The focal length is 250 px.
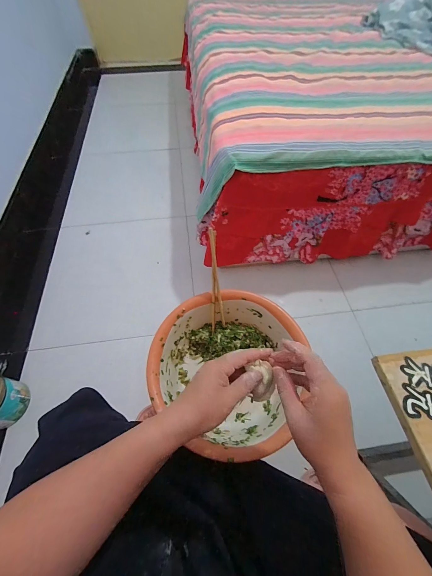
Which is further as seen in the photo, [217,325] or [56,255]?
[56,255]

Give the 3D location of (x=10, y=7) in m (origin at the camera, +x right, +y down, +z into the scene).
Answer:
(-1.040, -1.414, 1.258)

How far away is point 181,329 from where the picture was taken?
51.0 cm

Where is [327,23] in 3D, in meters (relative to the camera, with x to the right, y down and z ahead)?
(0.546, -1.296, 1.221)

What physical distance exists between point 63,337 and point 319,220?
99.9cm

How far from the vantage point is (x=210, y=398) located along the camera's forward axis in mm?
268

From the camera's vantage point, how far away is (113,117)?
167.1 cm

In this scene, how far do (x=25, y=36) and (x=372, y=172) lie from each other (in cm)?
194.3

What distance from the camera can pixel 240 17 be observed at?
1253mm

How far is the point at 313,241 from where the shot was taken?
2.981ft

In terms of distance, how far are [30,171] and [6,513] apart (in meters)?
1.430

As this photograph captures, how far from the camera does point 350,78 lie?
862 millimetres

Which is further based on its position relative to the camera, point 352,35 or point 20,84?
point 20,84

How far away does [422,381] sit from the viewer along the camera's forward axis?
31.5 centimetres

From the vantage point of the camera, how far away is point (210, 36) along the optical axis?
1092mm

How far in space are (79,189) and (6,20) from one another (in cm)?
90.9

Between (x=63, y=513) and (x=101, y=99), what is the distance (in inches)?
81.72

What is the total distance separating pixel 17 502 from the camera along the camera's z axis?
0.235 metres

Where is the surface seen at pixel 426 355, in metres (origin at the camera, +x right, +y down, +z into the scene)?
(0.286, 0.092, 0.339)

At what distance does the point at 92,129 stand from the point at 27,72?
399 millimetres

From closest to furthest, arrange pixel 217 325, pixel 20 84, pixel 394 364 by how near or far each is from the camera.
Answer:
pixel 394 364
pixel 217 325
pixel 20 84

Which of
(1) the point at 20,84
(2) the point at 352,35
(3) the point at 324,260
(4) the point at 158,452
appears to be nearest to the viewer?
(4) the point at 158,452

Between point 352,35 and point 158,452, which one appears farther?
point 352,35
